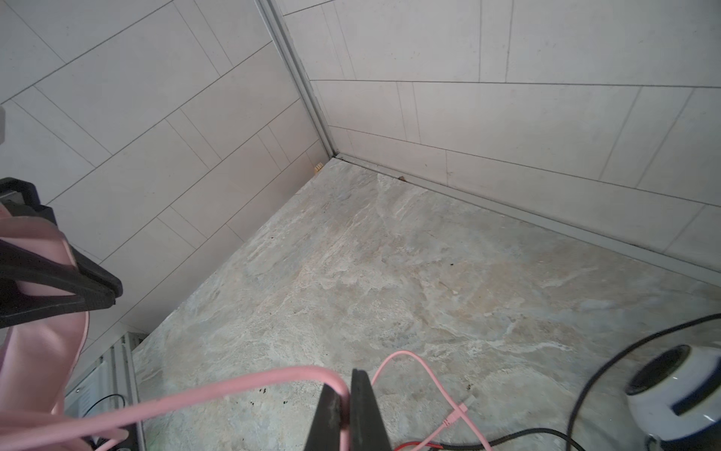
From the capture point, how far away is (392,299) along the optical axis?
0.440 m

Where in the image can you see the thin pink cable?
(234, 386)

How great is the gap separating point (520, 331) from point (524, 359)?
0.112 feet

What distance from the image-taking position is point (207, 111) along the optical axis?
585 mm

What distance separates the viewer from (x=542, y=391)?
304 millimetres

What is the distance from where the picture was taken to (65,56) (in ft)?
1.417

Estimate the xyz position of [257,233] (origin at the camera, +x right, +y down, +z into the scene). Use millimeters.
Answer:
(-247, -24, 692)

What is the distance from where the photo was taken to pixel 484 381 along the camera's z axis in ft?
1.078

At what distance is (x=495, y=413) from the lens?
0.307 m

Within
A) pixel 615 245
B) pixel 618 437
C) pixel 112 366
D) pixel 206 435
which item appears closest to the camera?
pixel 618 437

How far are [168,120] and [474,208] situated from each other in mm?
660

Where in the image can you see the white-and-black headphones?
(679, 394)

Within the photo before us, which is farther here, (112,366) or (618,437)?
(112,366)

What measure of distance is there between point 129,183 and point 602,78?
2.613 ft

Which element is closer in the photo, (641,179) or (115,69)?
(641,179)

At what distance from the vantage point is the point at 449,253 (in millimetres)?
451

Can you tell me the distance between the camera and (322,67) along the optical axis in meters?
0.604

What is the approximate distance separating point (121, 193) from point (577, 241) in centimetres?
85.2

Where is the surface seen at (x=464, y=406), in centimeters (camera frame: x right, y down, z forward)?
(14.9, 19.5, 32.1)
